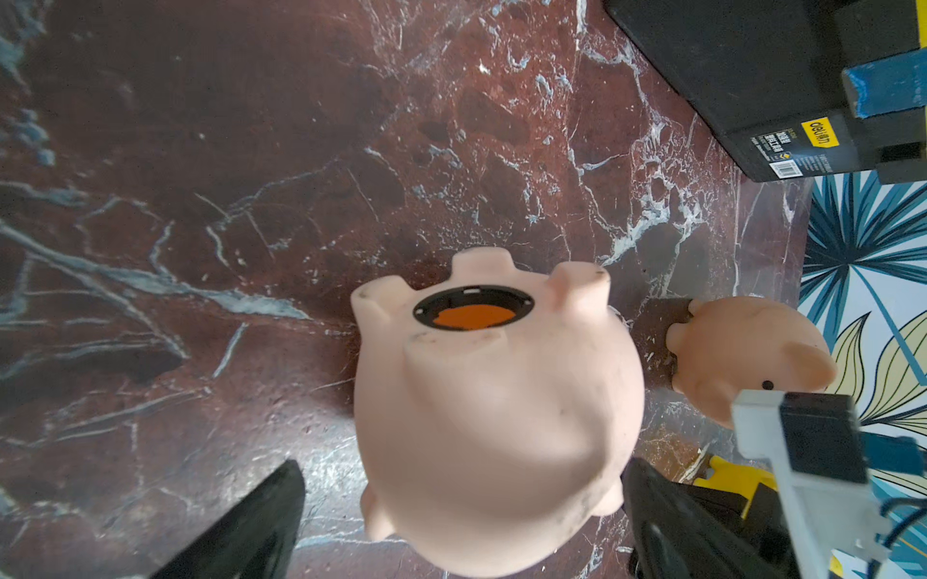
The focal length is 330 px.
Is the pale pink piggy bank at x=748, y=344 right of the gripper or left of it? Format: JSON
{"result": "right"}
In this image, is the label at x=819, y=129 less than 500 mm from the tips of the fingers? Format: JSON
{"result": true}
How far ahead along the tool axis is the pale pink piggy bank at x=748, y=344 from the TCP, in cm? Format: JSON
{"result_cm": 15.1}
